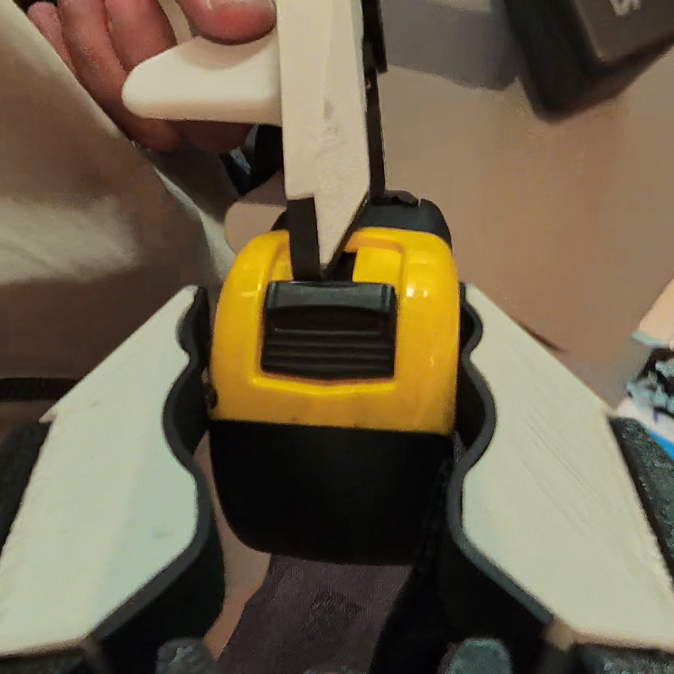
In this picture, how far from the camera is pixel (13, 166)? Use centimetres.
17.9 cm.

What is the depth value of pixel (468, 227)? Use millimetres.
308 mm.

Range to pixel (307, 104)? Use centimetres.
11.9 cm.

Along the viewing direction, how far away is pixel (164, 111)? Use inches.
5.5 in.

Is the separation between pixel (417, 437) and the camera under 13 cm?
Yep.

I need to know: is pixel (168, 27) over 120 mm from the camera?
Yep.

